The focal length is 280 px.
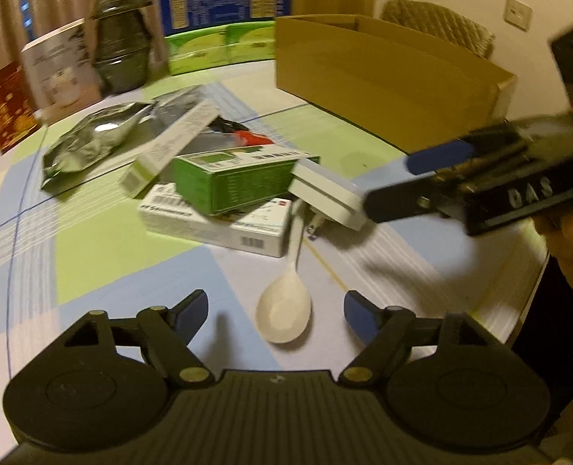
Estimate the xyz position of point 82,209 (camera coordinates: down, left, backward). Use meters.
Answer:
(-0.024, 0.223, -0.246)

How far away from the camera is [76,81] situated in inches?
14.32

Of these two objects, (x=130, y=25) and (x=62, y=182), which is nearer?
(x=62, y=182)

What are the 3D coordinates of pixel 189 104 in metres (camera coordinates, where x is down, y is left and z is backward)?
(-0.183, 0.137, -0.353)

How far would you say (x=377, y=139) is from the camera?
33.6cm

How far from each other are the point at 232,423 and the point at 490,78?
51.2 cm

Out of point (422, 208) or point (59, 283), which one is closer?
point (422, 208)

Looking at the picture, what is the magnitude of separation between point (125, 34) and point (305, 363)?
1.902ft

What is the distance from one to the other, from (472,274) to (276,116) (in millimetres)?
312

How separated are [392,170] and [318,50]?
0.192 m

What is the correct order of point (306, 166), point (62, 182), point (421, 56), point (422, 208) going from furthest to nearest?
point (62, 182) → point (421, 56) → point (306, 166) → point (422, 208)

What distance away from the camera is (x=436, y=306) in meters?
0.187

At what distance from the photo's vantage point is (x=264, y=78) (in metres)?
0.466

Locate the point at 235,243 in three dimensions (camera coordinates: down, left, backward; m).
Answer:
(0.009, 0.039, -0.213)

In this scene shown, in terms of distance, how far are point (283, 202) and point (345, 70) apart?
0.719 feet

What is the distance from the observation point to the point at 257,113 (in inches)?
14.62

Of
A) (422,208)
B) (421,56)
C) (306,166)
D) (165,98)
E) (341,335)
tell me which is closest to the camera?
(422,208)

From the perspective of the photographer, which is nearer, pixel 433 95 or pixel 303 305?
pixel 303 305

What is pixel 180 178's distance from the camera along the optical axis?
0.199m

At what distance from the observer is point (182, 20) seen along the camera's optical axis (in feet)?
1.321

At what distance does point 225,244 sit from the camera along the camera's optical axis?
21.7 centimetres

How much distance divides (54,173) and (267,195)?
0.841ft
